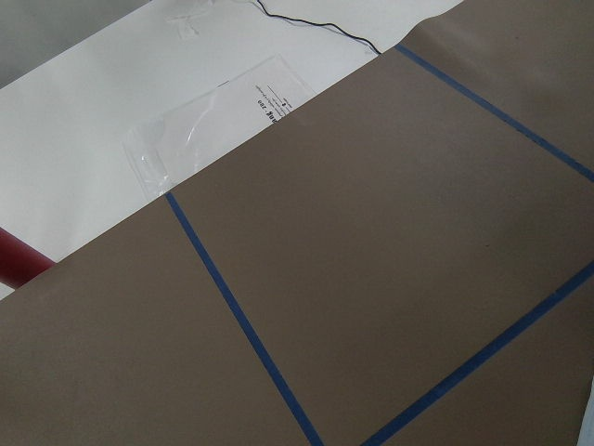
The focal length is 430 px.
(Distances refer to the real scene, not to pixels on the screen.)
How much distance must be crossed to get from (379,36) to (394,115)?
0.328 m

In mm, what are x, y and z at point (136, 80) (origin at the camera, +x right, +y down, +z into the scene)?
(-341, -308, 917)

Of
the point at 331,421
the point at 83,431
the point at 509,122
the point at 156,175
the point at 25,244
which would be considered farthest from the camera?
the point at 156,175

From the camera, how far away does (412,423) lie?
15.37 inches

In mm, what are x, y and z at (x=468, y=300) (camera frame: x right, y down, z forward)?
(172, 75, 435)

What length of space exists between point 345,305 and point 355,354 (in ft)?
0.172

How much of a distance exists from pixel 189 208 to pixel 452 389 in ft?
1.234

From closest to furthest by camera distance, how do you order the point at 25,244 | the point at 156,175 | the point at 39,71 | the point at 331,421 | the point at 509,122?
1. the point at 331,421
2. the point at 509,122
3. the point at 25,244
4. the point at 156,175
5. the point at 39,71

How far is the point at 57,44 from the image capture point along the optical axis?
1086 mm

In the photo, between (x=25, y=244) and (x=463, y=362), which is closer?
(x=463, y=362)

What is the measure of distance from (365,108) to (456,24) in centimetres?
20.2

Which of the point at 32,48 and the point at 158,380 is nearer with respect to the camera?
the point at 158,380

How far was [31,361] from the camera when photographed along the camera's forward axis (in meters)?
0.504

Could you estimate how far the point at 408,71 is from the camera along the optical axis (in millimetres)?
614

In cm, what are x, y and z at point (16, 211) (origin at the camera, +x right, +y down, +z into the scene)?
(-52.0, -2.6, 79.6)

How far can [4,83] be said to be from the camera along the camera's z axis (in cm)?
106.8

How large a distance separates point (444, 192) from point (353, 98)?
20.0 cm

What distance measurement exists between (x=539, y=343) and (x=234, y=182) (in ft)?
1.293

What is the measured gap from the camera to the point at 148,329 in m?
0.494

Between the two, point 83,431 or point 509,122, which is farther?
point 509,122

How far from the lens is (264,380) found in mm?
437

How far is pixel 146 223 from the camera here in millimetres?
573

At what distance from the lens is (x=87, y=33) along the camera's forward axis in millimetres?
1108
